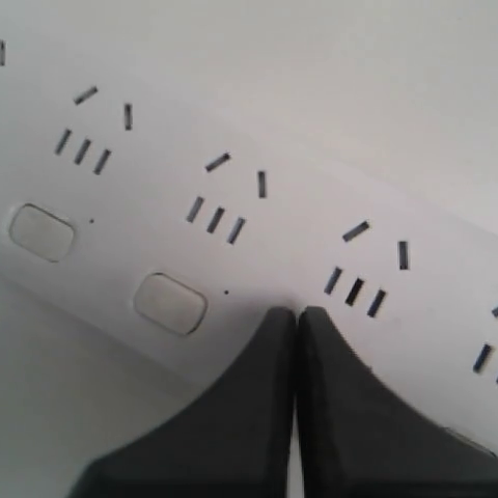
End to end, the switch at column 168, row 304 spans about 2 cm.
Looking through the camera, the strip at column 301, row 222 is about 14 cm away.
